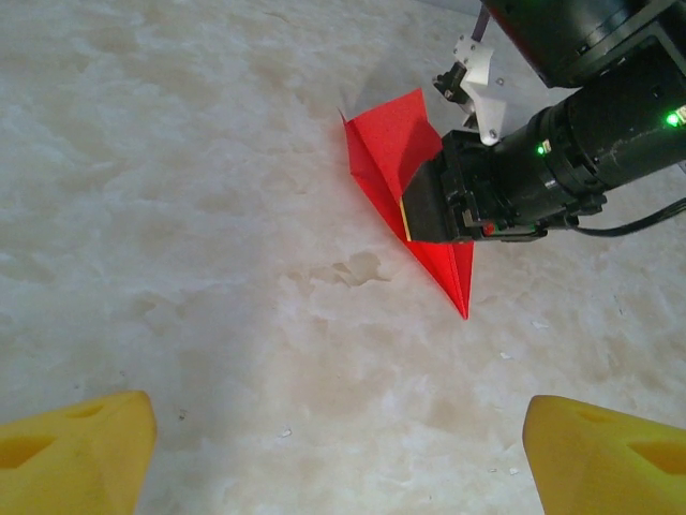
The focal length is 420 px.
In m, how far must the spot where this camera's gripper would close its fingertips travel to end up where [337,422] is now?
0.167

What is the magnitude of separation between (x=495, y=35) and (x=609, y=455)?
2.300ft

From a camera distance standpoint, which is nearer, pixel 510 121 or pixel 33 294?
pixel 33 294

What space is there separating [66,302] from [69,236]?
0.043 m

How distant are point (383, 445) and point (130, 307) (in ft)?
0.556

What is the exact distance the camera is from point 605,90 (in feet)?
0.653

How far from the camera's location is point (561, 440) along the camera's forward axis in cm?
8.1

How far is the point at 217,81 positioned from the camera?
0.364 m

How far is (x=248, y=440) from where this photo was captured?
0.746ft

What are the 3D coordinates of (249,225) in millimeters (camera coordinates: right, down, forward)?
(-61, -25, 299)

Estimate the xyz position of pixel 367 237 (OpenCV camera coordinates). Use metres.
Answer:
(0.024, -0.018, 0.332)

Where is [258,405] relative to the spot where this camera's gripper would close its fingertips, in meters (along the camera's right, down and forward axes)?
(-0.045, 0.047, 0.145)

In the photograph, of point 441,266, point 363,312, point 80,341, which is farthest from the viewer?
point 441,266

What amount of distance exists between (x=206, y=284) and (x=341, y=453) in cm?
13.0

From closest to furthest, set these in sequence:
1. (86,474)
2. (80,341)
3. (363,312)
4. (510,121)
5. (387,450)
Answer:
(86,474) < (80,341) < (387,450) < (363,312) < (510,121)

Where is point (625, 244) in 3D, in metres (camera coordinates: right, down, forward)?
(0.320, -0.019, 0.461)

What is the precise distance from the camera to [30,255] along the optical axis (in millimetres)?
236

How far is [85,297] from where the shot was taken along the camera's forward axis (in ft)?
0.771

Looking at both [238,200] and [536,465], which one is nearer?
[536,465]

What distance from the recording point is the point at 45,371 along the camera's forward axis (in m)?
0.210

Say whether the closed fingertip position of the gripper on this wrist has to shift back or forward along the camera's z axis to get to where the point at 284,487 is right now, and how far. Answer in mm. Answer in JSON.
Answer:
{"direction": "forward", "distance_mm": 128}

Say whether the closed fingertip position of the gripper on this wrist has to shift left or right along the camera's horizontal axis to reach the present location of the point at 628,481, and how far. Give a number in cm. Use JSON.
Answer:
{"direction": "right", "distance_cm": 4.3}

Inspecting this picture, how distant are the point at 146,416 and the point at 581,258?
0.437 m

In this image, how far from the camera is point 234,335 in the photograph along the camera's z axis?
25.5 cm

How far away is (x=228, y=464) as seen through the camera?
0.716 ft

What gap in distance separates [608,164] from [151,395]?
262mm
